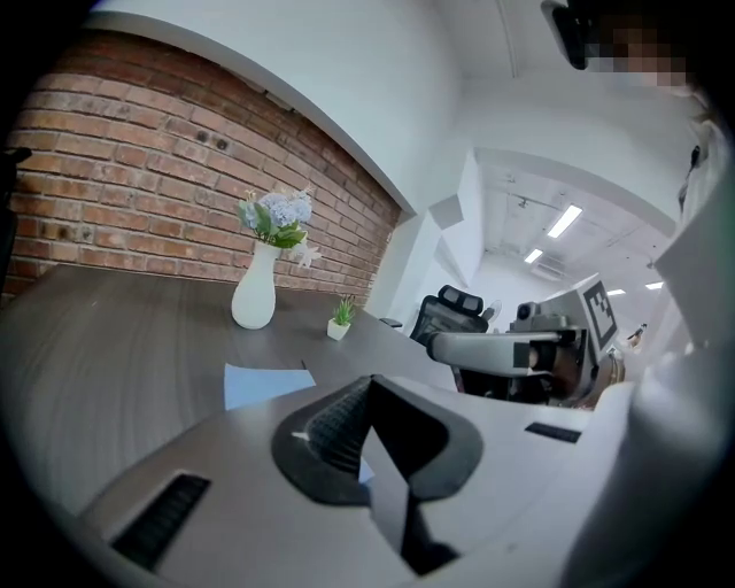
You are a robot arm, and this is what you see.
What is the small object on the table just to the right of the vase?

It is a small green plant in a white pot.

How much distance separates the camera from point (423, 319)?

approx. 131.1 centimeters

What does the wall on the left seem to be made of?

It seems to be made of reddish-brown bricks.

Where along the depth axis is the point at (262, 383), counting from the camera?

approx. 23.6 centimeters

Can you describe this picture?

A fisheye view over a gripper shows a dark wooden table with a vase of flowers, a small potted plant and a blue sheet, in a bright office-like room.

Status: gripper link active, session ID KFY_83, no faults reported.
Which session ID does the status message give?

KFY_83

